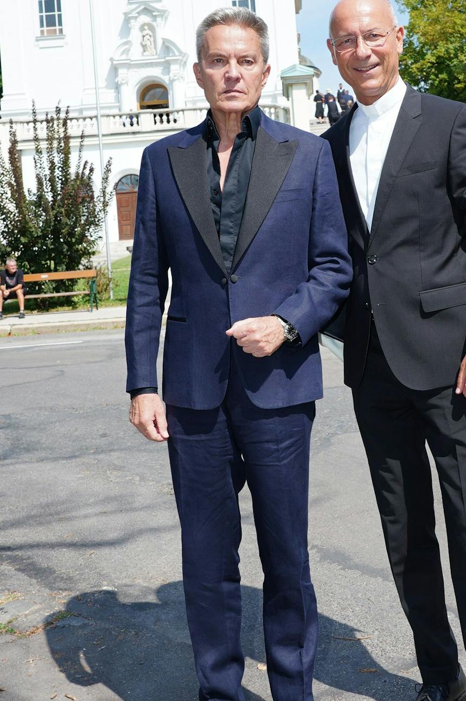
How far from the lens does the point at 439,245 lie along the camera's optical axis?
3313 millimetres

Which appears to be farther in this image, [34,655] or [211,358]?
[34,655]

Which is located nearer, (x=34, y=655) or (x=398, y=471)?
(x=398, y=471)

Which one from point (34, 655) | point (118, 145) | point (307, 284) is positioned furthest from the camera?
point (118, 145)

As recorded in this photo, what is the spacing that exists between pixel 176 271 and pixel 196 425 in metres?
0.49

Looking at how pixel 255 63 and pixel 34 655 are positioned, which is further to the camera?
pixel 34 655

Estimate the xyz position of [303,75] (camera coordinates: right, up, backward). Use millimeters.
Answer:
(2996, 11761, -44543)

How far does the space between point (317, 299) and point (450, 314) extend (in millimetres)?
435

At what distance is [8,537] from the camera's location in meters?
5.98

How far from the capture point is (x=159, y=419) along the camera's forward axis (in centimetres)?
338

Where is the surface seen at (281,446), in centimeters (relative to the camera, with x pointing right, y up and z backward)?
(15, -29, -333)

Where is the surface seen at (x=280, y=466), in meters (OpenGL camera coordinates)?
(0.15, -0.36, -3.34)

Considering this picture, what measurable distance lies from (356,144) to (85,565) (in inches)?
113

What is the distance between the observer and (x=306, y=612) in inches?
134

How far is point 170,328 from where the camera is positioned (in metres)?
3.43

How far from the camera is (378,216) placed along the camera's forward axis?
334 centimetres

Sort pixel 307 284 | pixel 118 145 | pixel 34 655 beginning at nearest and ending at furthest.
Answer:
pixel 307 284
pixel 34 655
pixel 118 145

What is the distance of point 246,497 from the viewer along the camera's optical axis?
20.9 feet

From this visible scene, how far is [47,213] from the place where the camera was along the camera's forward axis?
19.2 metres

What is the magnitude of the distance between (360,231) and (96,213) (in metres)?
17.0

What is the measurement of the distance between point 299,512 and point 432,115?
1325 millimetres

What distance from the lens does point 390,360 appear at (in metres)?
3.33

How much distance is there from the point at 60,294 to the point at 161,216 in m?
15.5
